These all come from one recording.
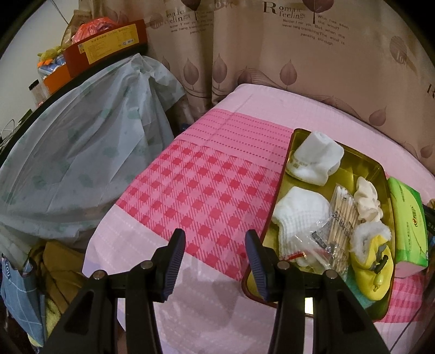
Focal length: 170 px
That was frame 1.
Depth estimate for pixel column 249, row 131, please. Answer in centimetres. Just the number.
29.5
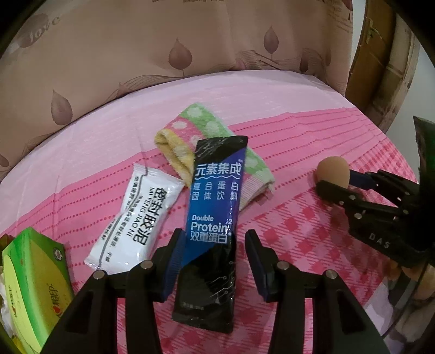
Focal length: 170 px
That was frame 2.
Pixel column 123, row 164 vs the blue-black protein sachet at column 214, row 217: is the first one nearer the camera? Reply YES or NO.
NO
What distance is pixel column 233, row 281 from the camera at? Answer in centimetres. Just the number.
10.1
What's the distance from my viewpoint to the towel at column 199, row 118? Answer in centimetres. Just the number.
16.1
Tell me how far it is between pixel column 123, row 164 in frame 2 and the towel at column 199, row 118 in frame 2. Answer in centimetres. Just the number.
10.9
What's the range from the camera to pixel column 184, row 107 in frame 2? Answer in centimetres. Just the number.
24.9
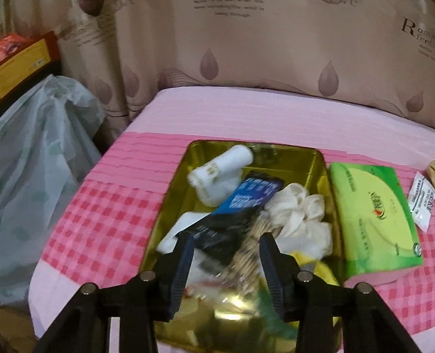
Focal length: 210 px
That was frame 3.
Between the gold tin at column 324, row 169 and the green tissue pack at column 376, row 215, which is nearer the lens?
green tissue pack
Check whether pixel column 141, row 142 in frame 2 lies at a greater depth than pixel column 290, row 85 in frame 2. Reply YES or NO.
NO
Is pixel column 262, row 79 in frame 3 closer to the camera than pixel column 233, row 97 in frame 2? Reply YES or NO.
NO
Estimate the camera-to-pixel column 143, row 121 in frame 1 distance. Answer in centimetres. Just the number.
56.7
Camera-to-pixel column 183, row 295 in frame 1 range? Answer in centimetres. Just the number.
14.7
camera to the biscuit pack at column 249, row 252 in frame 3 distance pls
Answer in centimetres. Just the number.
16.2
